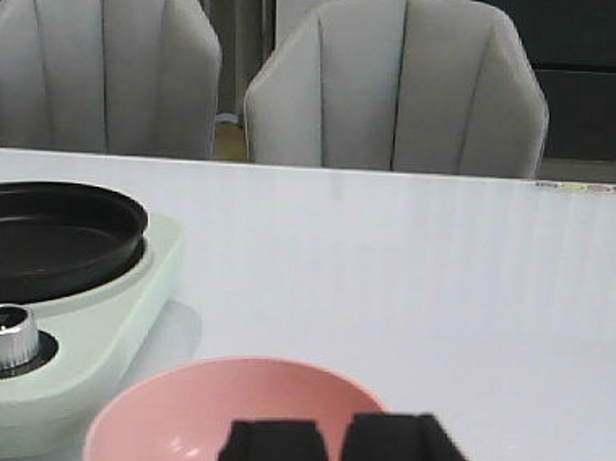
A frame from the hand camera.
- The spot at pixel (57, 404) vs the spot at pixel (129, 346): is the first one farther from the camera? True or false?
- false
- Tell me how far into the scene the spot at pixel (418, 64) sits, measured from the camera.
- The depth is 133.6 centimetres.
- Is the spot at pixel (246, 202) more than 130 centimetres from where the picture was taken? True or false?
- false
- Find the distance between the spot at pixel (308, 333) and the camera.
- 55.0 centimetres, roughly.
